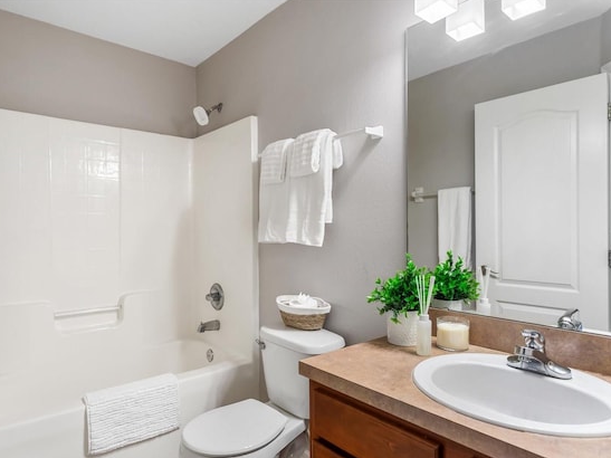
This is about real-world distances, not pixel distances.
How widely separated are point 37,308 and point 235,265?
1.20 m

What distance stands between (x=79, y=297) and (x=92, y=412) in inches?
39.0

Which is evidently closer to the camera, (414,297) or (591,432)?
(591,432)

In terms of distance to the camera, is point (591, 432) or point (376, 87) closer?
point (591, 432)

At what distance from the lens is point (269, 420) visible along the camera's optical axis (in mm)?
1621

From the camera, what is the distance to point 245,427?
1570 mm

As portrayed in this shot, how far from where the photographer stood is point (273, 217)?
2.04 m

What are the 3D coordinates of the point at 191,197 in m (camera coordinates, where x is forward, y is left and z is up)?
(2.95, 0.88, 0.25)

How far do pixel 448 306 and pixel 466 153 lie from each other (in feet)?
1.89

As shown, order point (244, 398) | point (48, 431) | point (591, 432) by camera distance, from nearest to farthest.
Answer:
point (591, 432)
point (48, 431)
point (244, 398)

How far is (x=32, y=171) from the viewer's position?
2.27 m

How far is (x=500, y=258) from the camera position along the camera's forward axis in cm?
136

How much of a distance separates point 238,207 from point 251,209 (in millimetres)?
156

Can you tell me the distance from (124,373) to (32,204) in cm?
122

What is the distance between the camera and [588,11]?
1.21 meters

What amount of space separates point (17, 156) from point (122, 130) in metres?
0.64

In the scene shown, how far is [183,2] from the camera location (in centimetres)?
220

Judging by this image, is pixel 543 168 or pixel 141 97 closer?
pixel 543 168

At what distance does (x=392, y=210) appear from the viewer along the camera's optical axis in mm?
1658

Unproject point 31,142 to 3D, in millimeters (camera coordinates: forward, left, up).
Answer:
(2271, 1647, 520)

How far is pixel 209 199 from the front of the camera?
275 centimetres

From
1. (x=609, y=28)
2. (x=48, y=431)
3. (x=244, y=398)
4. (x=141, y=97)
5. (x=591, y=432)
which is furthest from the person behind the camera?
(x=141, y=97)

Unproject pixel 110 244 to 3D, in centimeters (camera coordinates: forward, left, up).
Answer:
(256, 132, -10)
